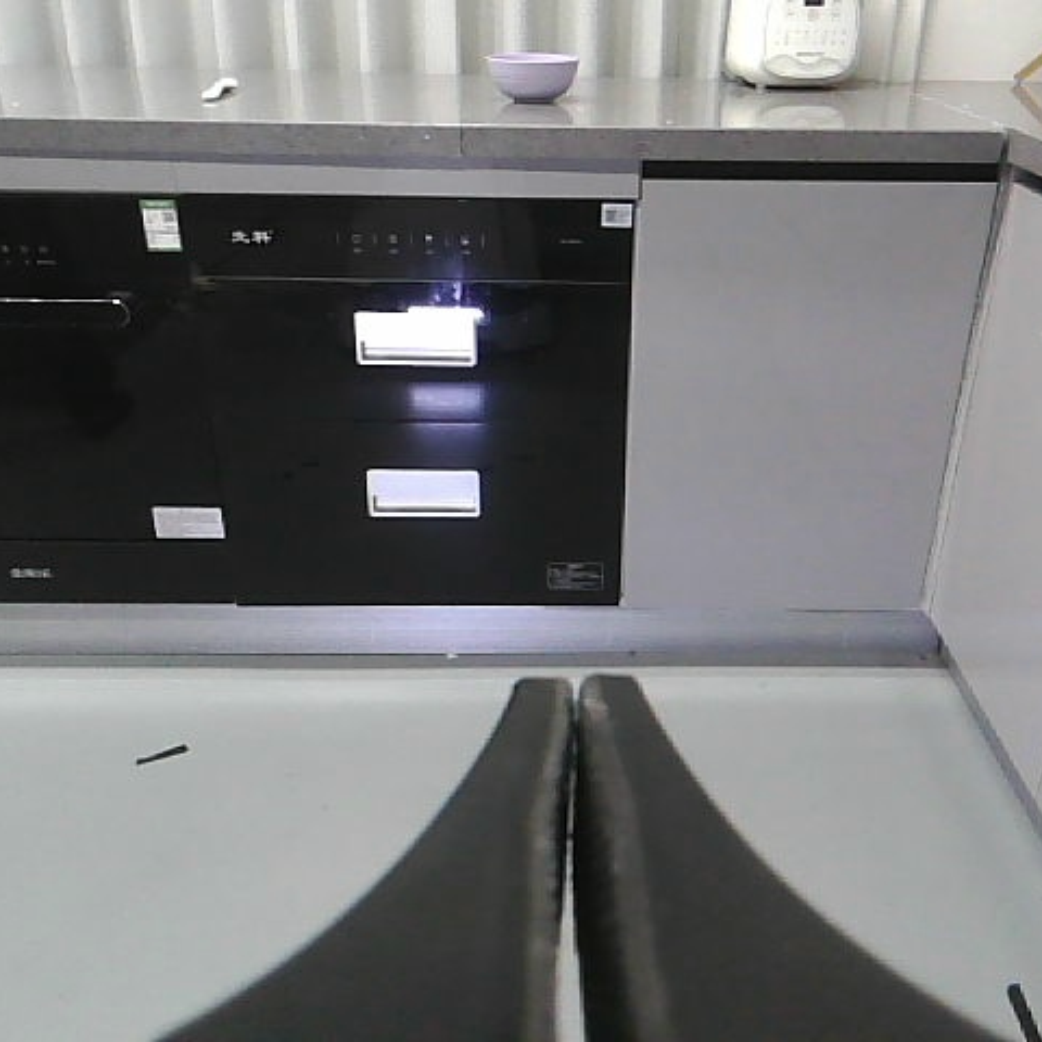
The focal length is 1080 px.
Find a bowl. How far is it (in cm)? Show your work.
Location: (524, 74)
Opposite edges: (491, 77), (574, 77)
Span in the image = 574 - 491 = 83 px
Real span ≈ 11.5 cm
Distance = focal length × real span / span in the image = 1080 × 11.5 / 83 = 149.6 cm
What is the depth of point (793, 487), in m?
1.58
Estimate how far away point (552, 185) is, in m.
1.38
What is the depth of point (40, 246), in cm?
140.2
